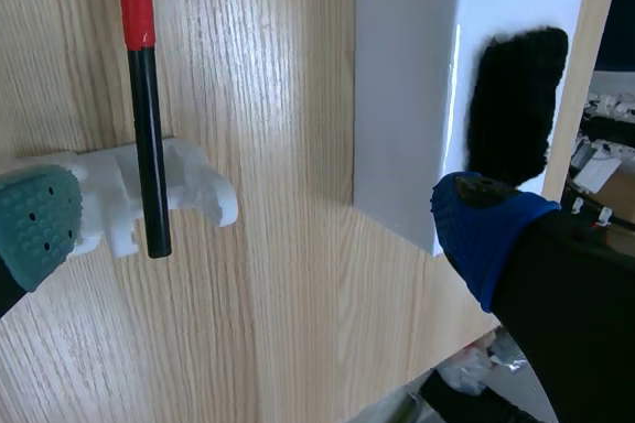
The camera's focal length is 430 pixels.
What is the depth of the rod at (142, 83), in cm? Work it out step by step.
True size ≈ 1.1 cm
Edges: (130, 84), (156, 82)
Size in pixels = √((156 − 130)² + (84 − 82)²) = 26 px
Depth = focal length × true size ÷ size in pixels = 430 × 1.1 ÷ 26 = 18.2 cm
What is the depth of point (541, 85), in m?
0.239
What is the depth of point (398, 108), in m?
0.247
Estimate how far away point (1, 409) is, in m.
0.231
